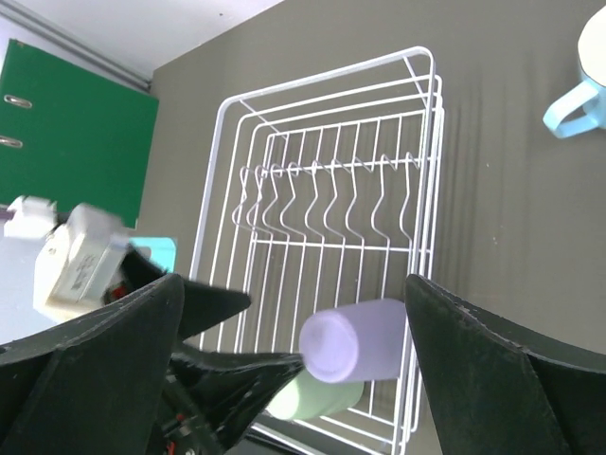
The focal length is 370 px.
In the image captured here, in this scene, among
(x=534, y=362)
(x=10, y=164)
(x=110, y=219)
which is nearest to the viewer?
(x=534, y=362)

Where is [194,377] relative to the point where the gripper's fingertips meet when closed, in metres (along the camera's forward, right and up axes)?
(0.063, -0.059, -0.064)

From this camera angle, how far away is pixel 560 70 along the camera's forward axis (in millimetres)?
384

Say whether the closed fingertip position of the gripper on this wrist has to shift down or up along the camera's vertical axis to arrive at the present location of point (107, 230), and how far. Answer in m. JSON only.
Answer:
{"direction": "up", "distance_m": 0.020}

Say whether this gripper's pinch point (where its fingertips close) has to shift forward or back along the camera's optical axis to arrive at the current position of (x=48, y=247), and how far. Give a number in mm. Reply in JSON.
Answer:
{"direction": "forward", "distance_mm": 34}

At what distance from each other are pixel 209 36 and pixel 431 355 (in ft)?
2.764

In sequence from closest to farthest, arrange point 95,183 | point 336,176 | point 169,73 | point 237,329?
point 336,176 → point 237,329 → point 95,183 → point 169,73

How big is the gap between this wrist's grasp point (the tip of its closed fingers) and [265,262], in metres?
0.422

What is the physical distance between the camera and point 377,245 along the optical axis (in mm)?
464

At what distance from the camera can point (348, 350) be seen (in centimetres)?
30.2

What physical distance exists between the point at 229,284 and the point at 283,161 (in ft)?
0.716

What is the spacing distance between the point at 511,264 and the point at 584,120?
0.147 m

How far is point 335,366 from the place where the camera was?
306 millimetres

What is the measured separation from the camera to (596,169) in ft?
1.147

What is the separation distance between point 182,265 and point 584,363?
2.261 ft

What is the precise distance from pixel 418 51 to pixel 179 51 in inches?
26.08

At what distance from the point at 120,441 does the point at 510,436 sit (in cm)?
9.4

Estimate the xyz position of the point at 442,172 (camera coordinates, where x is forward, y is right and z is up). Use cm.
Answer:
(43.7, 16.5, 6.8)

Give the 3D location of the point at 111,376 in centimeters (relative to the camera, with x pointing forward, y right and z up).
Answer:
(9.1, -4.8, -3.6)

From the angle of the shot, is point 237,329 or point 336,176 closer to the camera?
point 336,176

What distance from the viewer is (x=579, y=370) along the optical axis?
0.059m

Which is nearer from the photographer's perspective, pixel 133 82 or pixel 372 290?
pixel 372 290

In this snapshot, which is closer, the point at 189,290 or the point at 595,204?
the point at 189,290

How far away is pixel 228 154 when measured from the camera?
2.204ft

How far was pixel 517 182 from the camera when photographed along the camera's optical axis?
1.273ft

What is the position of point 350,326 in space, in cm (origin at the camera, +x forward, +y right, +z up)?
(30.8, 4.0, -7.9)

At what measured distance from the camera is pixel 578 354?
74mm
